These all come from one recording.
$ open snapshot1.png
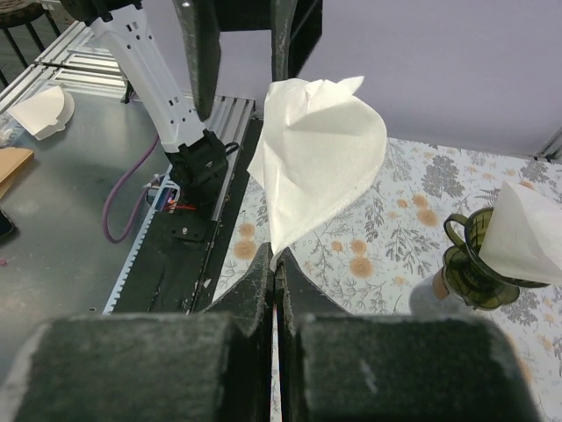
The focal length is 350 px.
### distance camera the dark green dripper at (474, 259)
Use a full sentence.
The estimated depth of the dark green dripper at (474, 259) from the camera is 38.8 centimeters.

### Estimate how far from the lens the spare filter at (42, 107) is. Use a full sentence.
As far as I can tell, the spare filter at (42, 107) is 74.4 centimeters from the camera.

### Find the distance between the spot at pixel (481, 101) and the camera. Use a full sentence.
Relative to the camera, the spot at pixel (481, 101) sits at a depth of 75.4 centimeters.

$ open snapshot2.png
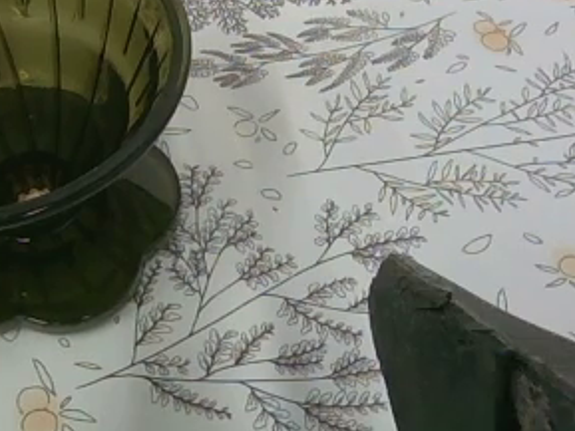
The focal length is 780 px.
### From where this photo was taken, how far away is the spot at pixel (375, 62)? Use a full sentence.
The image puts the spot at pixel (375, 62) at a depth of 30.6 centimeters.

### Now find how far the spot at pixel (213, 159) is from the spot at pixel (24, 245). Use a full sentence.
A string stretched from the spot at pixel (24, 245) to the spot at pixel (213, 159) would measure 7.5 centimeters.

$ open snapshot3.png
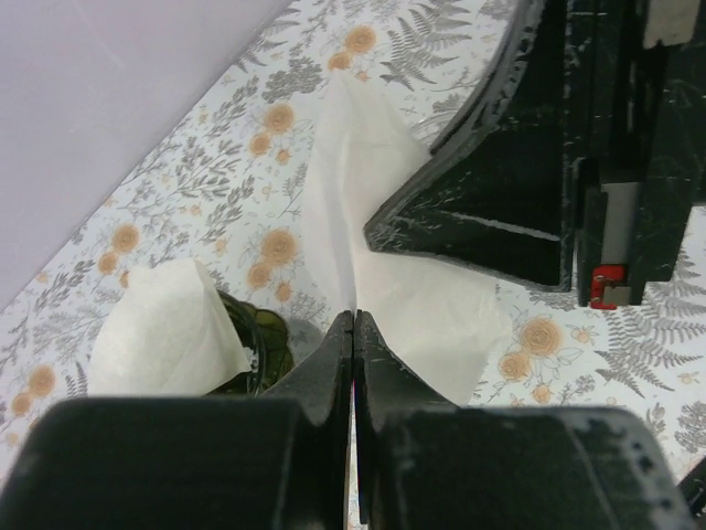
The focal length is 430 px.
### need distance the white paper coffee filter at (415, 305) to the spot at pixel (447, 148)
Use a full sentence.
The straight-line distance between the white paper coffee filter at (415, 305) and the spot at pixel (447, 148) is 5.6 centimeters.

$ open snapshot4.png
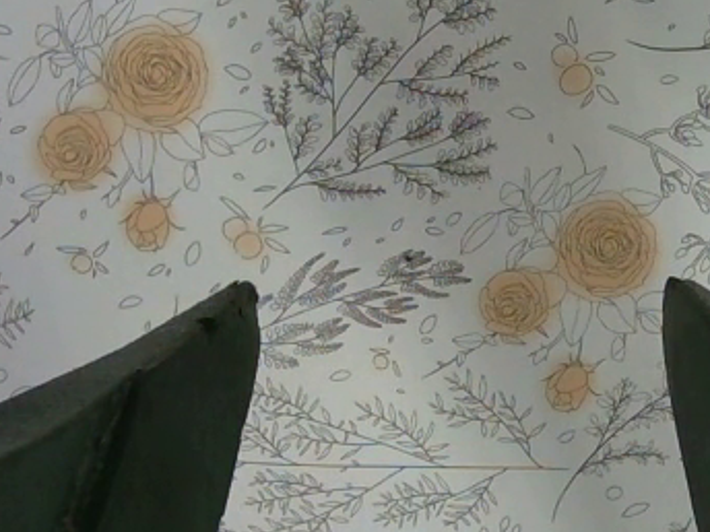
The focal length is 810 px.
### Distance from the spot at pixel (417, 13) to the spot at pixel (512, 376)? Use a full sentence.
The Euclidean distance from the spot at pixel (512, 376) to the spot at pixel (417, 13) measures 14.4 centimeters.

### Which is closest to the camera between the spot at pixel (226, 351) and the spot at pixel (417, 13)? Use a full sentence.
Checking the spot at pixel (226, 351) against the spot at pixel (417, 13), the one with less depth is the spot at pixel (226, 351).

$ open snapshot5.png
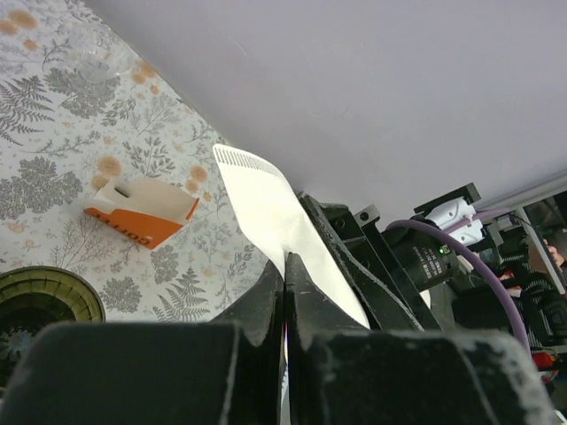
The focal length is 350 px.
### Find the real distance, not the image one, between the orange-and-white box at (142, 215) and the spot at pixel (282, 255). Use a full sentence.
The orange-and-white box at (142, 215) and the spot at pixel (282, 255) sit about 42.9 centimeters from each other.

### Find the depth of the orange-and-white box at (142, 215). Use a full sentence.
In camera coordinates, the orange-and-white box at (142, 215) has a depth of 50.7 centimeters.

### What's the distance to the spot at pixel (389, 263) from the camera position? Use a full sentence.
The spot at pixel (389, 263) has a depth from the camera of 23.2 centimeters.

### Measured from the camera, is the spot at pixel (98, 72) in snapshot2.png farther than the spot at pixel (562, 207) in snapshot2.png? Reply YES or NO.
NO

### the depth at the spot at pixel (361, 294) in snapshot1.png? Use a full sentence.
The depth of the spot at pixel (361, 294) in snapshot1.png is 56.3 centimeters.

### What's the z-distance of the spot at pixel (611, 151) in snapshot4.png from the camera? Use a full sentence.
The estimated depth of the spot at pixel (611, 151) in snapshot4.png from the camera is 29.5 centimeters.

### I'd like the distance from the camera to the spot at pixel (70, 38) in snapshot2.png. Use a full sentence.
The distance from the camera to the spot at pixel (70, 38) in snapshot2.png is 23.3 centimeters.

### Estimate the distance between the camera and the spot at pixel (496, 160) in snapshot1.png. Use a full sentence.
The image puts the spot at pixel (496, 160) in snapshot1.png at a depth of 76.7 centimeters.

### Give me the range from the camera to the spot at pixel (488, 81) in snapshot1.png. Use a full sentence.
The estimated depth of the spot at pixel (488, 81) in snapshot1.png from the camera is 71.5 centimeters.

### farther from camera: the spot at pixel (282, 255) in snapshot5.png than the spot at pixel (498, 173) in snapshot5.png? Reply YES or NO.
NO

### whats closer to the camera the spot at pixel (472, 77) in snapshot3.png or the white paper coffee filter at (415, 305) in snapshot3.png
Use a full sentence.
In the comparison between the spot at pixel (472, 77) in snapshot3.png and the white paper coffee filter at (415, 305) in snapshot3.png, the closer to the camera is the white paper coffee filter at (415, 305) in snapshot3.png.

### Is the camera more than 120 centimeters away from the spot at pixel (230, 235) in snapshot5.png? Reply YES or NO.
NO

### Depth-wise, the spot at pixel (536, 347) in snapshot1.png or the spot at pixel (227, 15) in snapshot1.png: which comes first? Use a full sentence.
Of the spot at pixel (536, 347) in snapshot1.png and the spot at pixel (227, 15) in snapshot1.png, the shallower in depth is the spot at pixel (227, 15) in snapshot1.png.

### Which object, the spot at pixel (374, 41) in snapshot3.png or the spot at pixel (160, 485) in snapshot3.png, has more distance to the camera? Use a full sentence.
In terms of distance to the camera, between the spot at pixel (374, 41) in snapshot3.png and the spot at pixel (160, 485) in snapshot3.png the larger belongs to the spot at pixel (374, 41) in snapshot3.png.

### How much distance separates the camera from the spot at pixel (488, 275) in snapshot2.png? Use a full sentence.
The spot at pixel (488, 275) in snapshot2.png appears at a camera distance of 26.4 centimeters.

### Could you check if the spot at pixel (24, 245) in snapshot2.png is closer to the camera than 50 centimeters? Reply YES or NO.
YES

